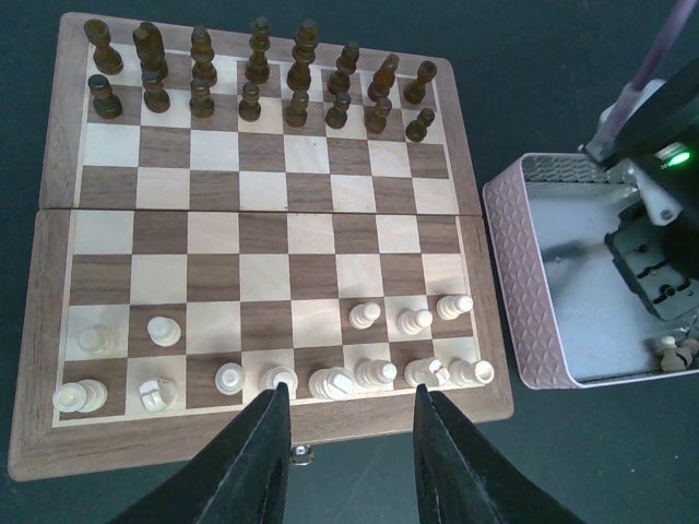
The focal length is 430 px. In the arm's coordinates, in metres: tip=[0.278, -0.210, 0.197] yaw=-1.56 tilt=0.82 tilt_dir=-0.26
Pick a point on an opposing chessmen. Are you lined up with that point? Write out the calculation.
Opposing chessmen: pixel (107, 104)
Where the gripper would land if it went straight down: (276, 411)
Error right in the image ~ -0.116 m
Error up in the image ~ 0.175 m
Image right, in the arm's axes = (cos(yaw), sin(yaw)) = (cos(-1.56), sin(-1.56)) = (0.011, -1.000)
Image up, in the arm's axes = (-sin(yaw), cos(yaw)) = (1.000, 0.011)
Move = error right * image right + error up * image up = -0.116 * (0.011, -1.000) + 0.175 * (1.000, 0.011) = (0.174, 0.118) m
Target = tip + move = (0.278, -0.210) + (0.174, 0.118) = (0.452, -0.092) m
Length of the move = sqrt(0.174**2 + 0.118**2) = 0.210 m
Lined up (within 0.02 m)? 0.210 >= 0.02, so no
